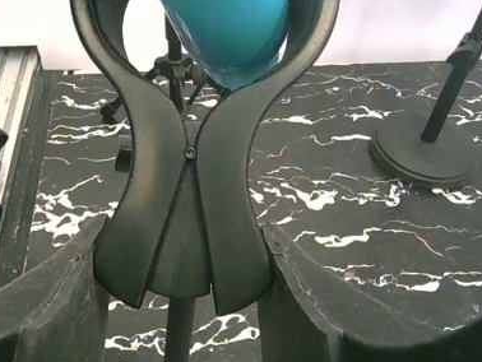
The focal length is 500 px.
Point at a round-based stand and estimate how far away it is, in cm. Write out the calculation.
Pixel: (443, 163)
Endpoints: (374, 136), (475, 167)
Apparent size = √((475 - 374)² + (167 - 136)²) = 106 px
Real size ≈ 10.9 cm
Distance = focal length · real size / apparent size = 500 · 10.9 / 106 = 51.4 cm
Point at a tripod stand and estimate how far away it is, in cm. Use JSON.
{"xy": [409, 148], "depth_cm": 54.8}
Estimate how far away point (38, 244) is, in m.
0.477
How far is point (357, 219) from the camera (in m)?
0.500
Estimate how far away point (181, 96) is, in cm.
55.0
